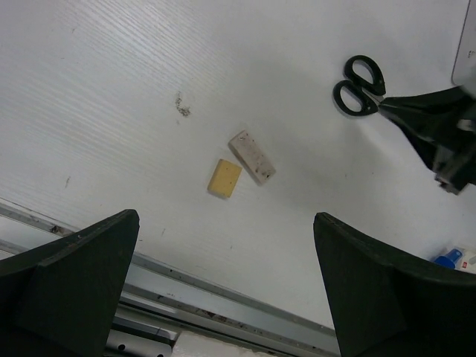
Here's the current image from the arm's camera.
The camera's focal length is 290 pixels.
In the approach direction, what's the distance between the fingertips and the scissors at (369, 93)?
203 millimetres
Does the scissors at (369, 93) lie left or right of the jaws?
right
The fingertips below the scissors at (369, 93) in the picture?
yes
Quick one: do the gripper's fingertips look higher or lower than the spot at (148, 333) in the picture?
higher
